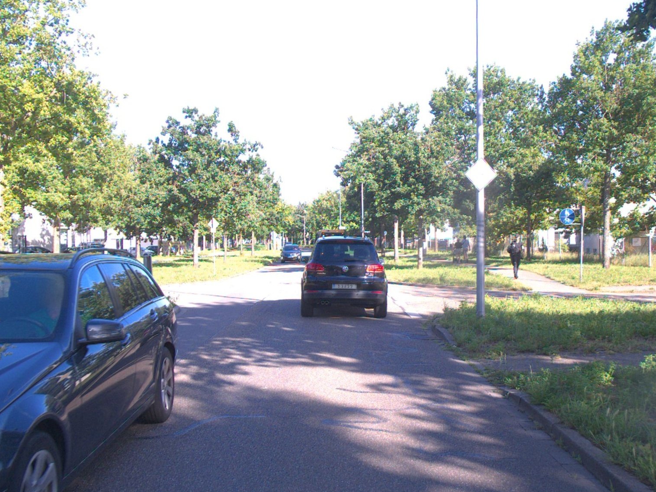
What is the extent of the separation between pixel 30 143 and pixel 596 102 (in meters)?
22.1

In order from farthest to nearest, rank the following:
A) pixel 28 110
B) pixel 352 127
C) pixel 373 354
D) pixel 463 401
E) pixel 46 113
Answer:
pixel 352 127, pixel 46 113, pixel 28 110, pixel 373 354, pixel 463 401

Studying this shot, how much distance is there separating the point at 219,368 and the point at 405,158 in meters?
25.8

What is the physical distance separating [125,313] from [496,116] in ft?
165

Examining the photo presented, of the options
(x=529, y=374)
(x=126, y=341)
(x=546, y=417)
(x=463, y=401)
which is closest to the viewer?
(x=126, y=341)

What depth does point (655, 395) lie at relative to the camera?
19.3ft

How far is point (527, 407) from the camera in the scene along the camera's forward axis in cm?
662

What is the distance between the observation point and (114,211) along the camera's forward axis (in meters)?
50.8

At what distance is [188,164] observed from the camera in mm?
42135

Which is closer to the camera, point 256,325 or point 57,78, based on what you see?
point 256,325

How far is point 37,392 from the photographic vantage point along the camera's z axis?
376 cm

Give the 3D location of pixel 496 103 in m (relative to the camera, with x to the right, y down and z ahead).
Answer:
(12.49, -10.06, 51.33)

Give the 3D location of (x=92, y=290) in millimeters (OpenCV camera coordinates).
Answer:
(-1861, 334, 5617)

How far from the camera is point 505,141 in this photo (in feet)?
166

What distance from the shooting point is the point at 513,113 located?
5185cm

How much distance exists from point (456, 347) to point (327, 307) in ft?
14.4

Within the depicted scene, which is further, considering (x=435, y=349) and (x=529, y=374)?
(x=435, y=349)

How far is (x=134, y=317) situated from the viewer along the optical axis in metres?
4.95

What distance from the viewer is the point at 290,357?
9.50m

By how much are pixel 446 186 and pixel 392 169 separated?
9.76ft

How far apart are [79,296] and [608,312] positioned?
960 cm

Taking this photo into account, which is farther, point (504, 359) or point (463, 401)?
point (504, 359)

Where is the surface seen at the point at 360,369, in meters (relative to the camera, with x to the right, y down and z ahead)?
(0.40, 1.47, 8.76)
